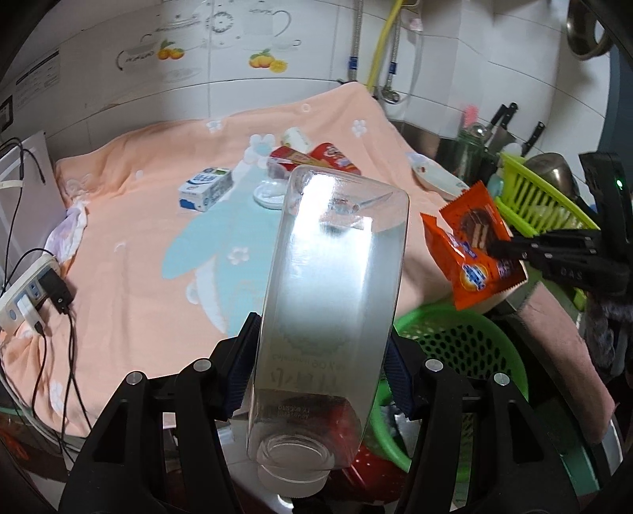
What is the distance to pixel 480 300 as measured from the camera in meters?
0.204

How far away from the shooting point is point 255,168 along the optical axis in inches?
21.65

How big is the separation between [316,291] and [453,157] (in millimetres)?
785

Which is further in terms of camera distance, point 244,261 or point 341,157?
point 341,157

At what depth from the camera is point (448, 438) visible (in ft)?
0.140

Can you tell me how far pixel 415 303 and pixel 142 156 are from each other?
0.631 meters

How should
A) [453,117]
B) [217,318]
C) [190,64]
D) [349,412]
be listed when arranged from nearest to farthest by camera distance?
[349,412]
[217,318]
[190,64]
[453,117]

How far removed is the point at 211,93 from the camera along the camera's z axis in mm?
446

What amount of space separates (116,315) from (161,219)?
0.693 feet

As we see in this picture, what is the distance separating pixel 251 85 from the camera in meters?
0.478

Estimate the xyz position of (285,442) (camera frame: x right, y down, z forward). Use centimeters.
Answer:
(-1.4, 8.1, 8.2)

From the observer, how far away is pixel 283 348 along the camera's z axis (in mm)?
90

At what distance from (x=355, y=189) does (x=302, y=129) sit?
547 millimetres

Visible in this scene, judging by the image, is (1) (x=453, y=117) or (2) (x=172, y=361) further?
(1) (x=453, y=117)

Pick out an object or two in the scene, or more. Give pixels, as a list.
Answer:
- clear empty plastic bottle (332, 285)

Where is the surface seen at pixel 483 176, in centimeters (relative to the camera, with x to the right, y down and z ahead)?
(52.5, -25.1, 61.6)

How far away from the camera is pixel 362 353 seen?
0.302 ft

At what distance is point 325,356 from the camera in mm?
91
